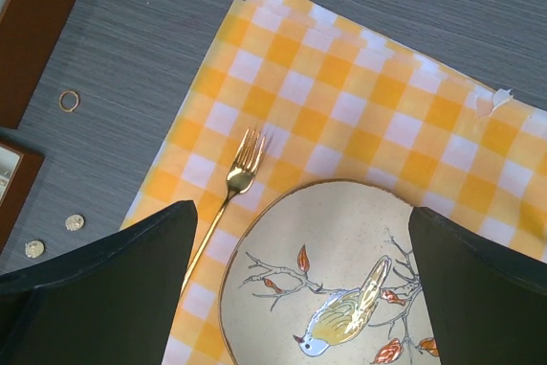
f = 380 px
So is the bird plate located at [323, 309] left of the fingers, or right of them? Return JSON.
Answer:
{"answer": "right"}
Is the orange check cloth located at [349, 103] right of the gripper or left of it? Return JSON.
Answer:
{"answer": "right"}
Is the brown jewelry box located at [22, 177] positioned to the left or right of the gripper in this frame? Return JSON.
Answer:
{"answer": "left"}
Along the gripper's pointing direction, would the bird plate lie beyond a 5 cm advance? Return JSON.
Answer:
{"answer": false}
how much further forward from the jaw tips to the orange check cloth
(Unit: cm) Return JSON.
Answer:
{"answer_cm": 17.1}
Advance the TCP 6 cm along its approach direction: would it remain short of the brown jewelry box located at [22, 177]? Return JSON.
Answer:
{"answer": true}
